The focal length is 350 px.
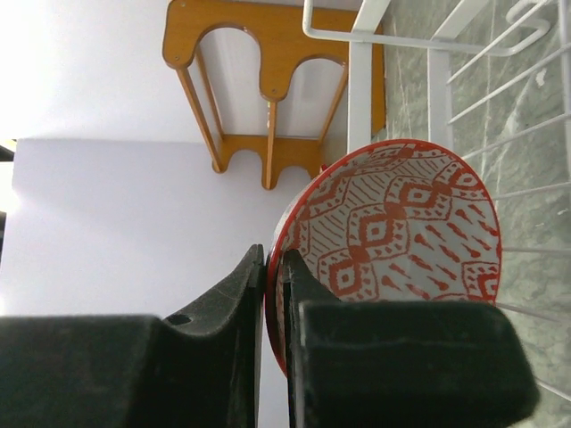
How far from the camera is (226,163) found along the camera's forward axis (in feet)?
3.137

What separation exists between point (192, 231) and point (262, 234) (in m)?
0.193

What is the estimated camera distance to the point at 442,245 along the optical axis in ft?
0.584

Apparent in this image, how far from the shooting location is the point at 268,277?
126 millimetres

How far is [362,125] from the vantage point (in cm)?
21.6

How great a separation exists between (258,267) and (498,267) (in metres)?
0.127

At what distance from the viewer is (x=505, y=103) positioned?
235 millimetres

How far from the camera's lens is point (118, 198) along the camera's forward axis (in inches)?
37.85

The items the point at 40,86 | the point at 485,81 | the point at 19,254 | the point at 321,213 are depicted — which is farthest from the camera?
the point at 19,254

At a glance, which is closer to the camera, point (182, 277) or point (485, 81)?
point (485, 81)

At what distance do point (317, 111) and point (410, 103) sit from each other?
0.448 meters

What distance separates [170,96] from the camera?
763 mm

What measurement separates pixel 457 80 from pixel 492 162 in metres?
0.093

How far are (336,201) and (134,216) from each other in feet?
2.977

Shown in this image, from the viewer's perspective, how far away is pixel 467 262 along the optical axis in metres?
0.175

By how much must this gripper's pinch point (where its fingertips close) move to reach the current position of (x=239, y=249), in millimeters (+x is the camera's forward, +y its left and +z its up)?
(808, 140, -86)

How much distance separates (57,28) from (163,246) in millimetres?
552

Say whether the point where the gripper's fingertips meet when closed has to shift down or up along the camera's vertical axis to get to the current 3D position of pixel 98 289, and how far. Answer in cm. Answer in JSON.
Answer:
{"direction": "down", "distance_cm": 18.8}

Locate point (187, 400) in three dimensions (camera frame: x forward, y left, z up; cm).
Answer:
(4.1, 1.2, -2.3)

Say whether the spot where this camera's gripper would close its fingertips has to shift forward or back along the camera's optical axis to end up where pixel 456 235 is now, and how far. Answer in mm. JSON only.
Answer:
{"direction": "forward", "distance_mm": 27}

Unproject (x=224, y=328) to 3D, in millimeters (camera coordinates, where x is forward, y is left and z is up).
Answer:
(46, 9, -15)

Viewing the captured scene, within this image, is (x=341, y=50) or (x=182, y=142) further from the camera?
(x=182, y=142)

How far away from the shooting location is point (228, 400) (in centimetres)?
6.2

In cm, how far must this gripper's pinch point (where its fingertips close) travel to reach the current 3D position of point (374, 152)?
5.9

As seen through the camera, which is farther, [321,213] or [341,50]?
[341,50]

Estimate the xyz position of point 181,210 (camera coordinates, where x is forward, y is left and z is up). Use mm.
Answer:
(967, 305, 2)

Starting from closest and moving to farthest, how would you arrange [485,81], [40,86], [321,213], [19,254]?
[321,213] → [485,81] → [40,86] → [19,254]
